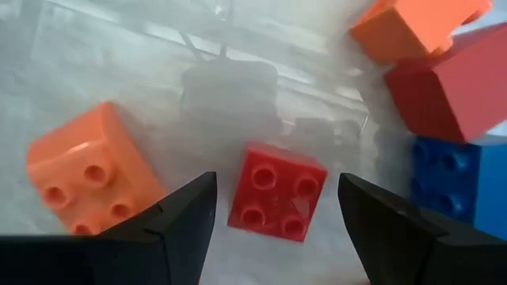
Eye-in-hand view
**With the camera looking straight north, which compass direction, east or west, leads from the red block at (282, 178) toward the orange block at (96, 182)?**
west

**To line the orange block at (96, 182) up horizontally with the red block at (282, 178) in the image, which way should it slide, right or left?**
right

